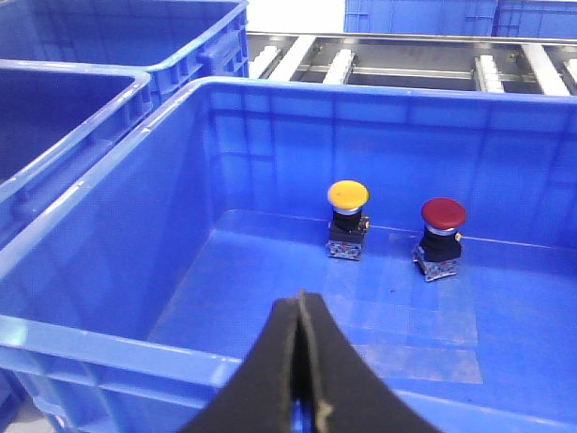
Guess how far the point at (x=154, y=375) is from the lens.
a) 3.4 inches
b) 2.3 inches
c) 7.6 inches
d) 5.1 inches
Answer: c)
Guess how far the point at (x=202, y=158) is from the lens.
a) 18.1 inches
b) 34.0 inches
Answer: a)
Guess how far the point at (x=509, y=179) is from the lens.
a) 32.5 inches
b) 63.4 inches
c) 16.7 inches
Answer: c)
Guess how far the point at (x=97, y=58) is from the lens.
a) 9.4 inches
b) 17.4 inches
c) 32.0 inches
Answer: c)
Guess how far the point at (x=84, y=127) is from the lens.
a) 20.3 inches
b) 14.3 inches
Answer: b)
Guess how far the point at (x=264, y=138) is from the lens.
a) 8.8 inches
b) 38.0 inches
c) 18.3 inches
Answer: c)
